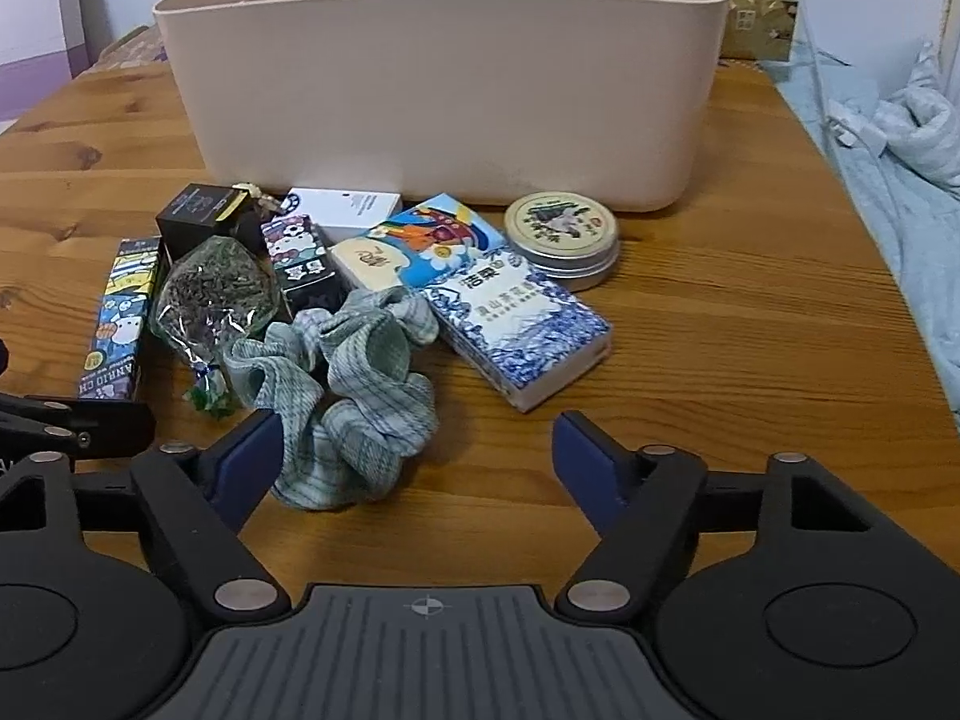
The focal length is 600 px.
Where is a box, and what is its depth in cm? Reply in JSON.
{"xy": [504, 318], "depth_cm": 22.0}
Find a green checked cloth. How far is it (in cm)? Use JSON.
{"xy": [344, 452], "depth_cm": 18.0}
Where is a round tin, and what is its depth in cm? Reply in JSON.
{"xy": [567, 235], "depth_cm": 25.8}
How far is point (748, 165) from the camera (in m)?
0.337
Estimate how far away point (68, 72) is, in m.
0.698
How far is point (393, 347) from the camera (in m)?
0.190
